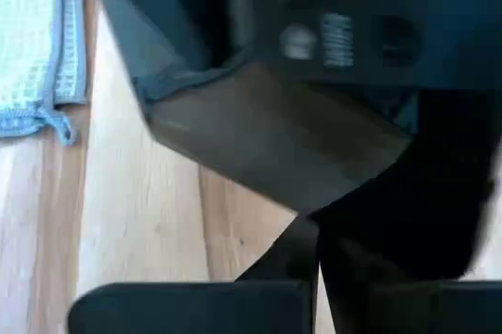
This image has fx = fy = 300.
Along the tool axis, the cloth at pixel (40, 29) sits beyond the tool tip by 0.16 m.
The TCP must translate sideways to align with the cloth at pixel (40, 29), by 0.20 m to the left.
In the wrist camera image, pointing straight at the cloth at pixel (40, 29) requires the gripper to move up.
